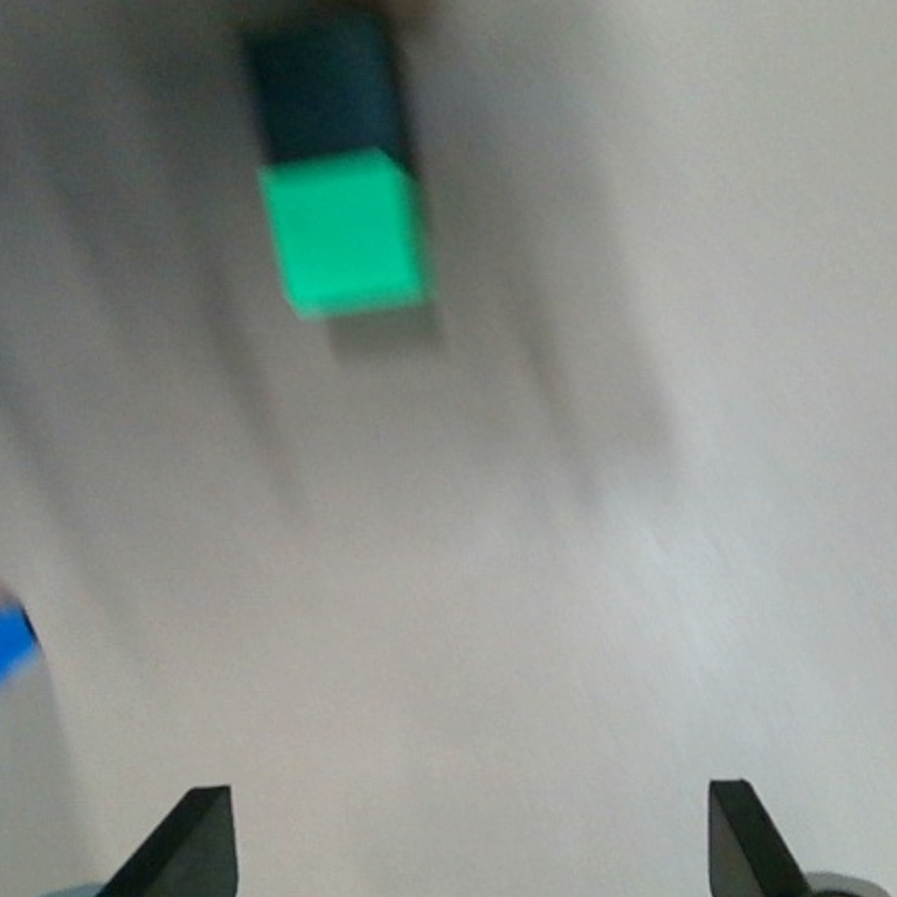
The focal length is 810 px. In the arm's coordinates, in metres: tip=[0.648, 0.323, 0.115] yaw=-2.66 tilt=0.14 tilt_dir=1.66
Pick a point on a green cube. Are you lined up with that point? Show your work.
Green cube: at (344, 234)
Where the gripper would land: (507, 598)
Gap right in the image ≈ -0.036 m
Gap up in the image ≈ 0.115 m
Image right, in the arm's axes = (cos(yaw), sin(yaw)) = (cos(-2.66), sin(-2.66)) = (-0.886, -0.463)
Image up, in the arm's axes = (-sin(yaw), cos(yaw)) = (0.463, -0.886)
Move = gap right × image right + gap up × image up = -0.036 × (-0.886, -0.463) + 0.115 × (0.463, -0.886) = (0.085, -0.085) m
New position = tip + move = (0.648, 0.323) + (0.085, -0.085) = (0.733, 0.238) m
Distance to move = √(0.085² + (-0.085)²) = 0.120 m
Lined up (within 0.02 m)? 0.120 ≥ 0.02, so no
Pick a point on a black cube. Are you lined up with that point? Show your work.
Black cube: at (327, 88)
Where the gripper would land: (507, 598)
Gap right in the image ≈ -0.040 m
Gap up in the image ≈ 0.151 m
Image right, in the arm's axes = (cos(yaw), sin(yaw)) = (cos(-2.66), sin(-2.66)) = (-0.886, -0.463)
Image up, in the arm's axes = (-sin(yaw), cos(yaw)) = (0.463, -0.886)
Move = gap right × image right + gap up × image up = -0.040 × (-0.886, -0.463) + 0.151 × (0.463, -0.886) = (0.105, -0.115) m
New position = tip + move = (0.648, 0.323) + (0.105, -0.115) = (0.753, 0.208) m
Distance to move = √(0.105² + (-0.115)²) = 0.156 m
Lined up (within 0.02 m)? 0.156 ≥ 0.02, so no
